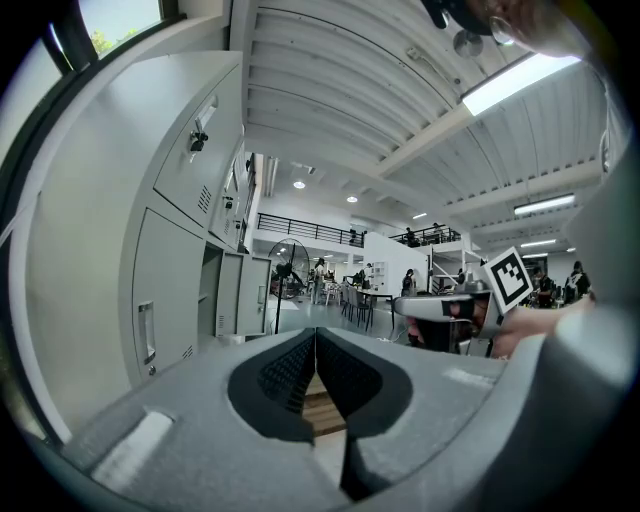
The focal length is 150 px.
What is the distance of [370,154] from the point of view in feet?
5.710

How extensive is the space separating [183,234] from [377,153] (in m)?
2.208

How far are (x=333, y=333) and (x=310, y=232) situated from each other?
19.682 ft

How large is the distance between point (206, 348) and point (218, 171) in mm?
693

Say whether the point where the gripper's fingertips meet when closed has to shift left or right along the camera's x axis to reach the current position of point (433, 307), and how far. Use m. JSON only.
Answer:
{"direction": "right", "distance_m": 0.139}

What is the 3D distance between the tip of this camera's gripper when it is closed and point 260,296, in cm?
73.5

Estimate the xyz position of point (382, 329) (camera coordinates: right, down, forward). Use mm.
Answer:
(1336, 1564, 2753)

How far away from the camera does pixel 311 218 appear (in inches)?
234.04

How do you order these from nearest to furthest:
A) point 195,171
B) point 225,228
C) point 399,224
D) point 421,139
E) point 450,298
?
point 450,298
point 195,171
point 225,228
point 421,139
point 399,224

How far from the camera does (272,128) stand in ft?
4.750

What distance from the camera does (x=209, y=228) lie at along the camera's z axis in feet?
1.401

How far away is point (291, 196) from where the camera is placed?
19.273ft

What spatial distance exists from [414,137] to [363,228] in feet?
15.649

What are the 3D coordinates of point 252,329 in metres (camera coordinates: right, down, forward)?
(-0.338, 0.402, 0.709)

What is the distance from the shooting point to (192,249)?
332 millimetres

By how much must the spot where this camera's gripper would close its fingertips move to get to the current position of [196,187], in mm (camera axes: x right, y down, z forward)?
(-300, -213, 183)

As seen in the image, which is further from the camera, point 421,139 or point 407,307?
point 421,139

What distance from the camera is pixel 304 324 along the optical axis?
2868 millimetres

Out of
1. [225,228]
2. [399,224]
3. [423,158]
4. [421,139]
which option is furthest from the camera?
[399,224]

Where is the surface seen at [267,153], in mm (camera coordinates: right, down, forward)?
(-587, -1185, 1558)

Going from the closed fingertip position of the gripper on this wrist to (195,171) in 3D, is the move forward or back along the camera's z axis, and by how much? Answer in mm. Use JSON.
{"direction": "forward", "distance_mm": 156}

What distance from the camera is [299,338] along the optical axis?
87 millimetres

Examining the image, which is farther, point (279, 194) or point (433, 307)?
point (279, 194)

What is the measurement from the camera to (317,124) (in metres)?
1.391

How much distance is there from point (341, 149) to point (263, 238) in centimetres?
514.9

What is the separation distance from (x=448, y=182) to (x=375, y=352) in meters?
3.079

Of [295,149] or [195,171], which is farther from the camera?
[295,149]
